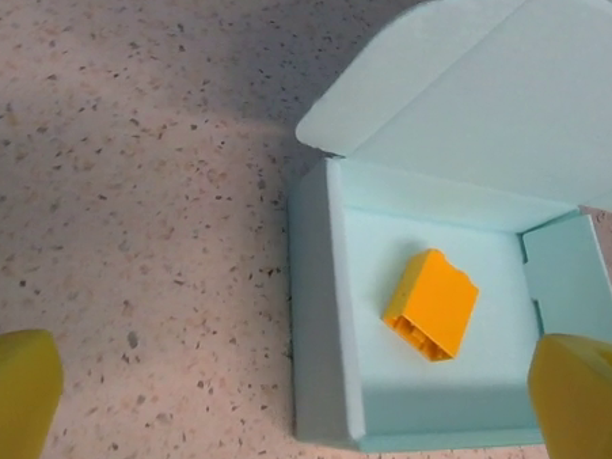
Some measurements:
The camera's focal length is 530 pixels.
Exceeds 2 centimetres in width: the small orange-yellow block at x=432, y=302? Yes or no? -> yes
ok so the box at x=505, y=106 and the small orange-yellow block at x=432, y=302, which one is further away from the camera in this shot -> small orange-yellow block
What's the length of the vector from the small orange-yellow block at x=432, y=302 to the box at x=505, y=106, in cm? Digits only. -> 10
